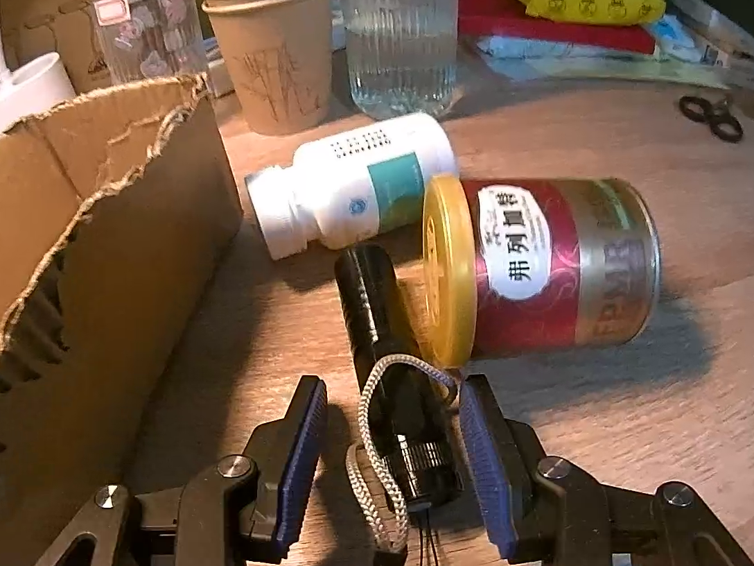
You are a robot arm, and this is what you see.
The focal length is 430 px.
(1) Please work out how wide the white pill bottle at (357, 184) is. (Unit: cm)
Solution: 3.9 centimetres
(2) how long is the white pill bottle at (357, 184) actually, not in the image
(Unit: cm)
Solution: 7.3 centimetres
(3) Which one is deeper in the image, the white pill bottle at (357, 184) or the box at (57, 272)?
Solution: the white pill bottle
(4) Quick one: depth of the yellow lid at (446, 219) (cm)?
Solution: 10.2 centimetres
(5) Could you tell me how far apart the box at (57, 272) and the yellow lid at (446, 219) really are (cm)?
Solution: 9.3 centimetres
